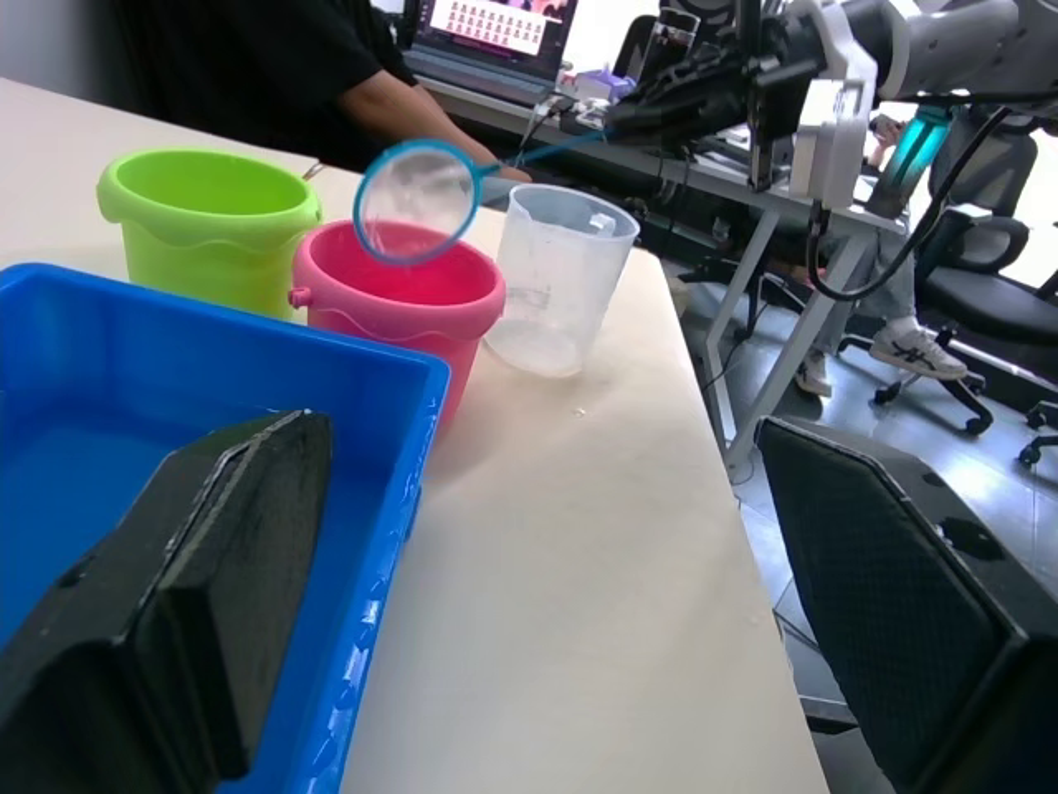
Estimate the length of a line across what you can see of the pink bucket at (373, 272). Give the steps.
True size ≈ 10.3 cm
Edges: (316, 229), (477, 349)
Size in pixels = √((477 - 316)² + (349 - 229)²) = 201 px
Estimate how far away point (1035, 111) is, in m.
0.374
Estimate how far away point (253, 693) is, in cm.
6.9
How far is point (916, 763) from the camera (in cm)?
6.6
